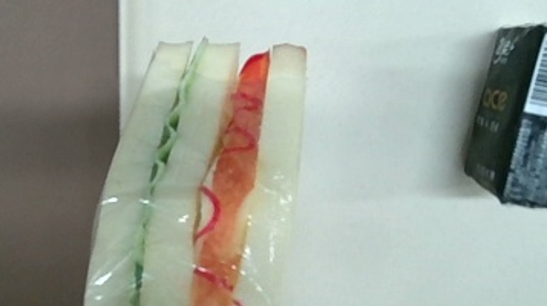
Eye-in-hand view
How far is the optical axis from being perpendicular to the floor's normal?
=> 79°
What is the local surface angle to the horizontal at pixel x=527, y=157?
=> 1°
